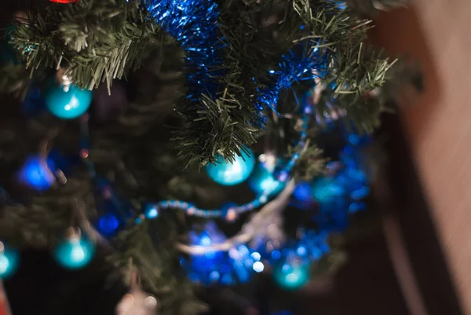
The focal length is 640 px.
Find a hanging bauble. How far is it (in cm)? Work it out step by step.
Pixel: (232, 168)
Edge pixels: (210, 177), (254, 160)
Size in pixels = √((254 - 210)² + (177 - 160)²) = 47 px
True size ≈ 5.3 cm
Depth = focal length × true size / size in pixels = 640 × 5.3 / 47 = 72.2 cm
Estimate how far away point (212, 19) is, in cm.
66.7
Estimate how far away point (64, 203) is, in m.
0.829
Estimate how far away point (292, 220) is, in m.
0.918
